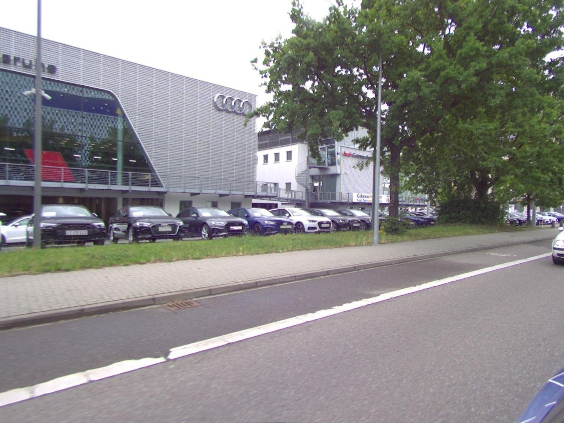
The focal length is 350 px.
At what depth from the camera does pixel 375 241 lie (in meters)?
13.1

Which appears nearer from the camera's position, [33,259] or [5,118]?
[33,259]

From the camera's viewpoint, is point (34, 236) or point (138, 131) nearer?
point (34, 236)

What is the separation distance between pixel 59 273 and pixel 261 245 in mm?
5335

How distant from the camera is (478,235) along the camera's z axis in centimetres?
1787

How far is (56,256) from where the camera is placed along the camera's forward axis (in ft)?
25.7

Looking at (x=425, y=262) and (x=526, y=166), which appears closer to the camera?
(x=425, y=262)

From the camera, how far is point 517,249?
13559 millimetres

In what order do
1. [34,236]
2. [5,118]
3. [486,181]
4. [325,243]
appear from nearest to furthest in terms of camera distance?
[34,236] → [325,243] → [486,181] → [5,118]

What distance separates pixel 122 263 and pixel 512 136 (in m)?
24.7

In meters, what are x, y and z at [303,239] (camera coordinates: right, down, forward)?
(0.78, 0.94, 12.49)

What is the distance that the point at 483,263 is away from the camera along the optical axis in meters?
9.87

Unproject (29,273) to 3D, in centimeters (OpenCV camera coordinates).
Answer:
(-474, 111, 652)

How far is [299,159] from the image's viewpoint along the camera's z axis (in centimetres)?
4346

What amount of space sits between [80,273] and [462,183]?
24.6 meters

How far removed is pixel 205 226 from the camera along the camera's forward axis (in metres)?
13.7

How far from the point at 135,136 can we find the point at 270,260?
72.1ft

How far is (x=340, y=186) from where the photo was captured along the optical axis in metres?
41.3

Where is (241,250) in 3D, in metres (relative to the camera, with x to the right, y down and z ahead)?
(-1.12, 1.02, 9.68)

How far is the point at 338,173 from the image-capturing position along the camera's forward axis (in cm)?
4148

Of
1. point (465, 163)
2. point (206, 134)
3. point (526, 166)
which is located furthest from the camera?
point (206, 134)

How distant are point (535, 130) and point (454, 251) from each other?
12.8 metres

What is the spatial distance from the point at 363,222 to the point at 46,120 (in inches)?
3261
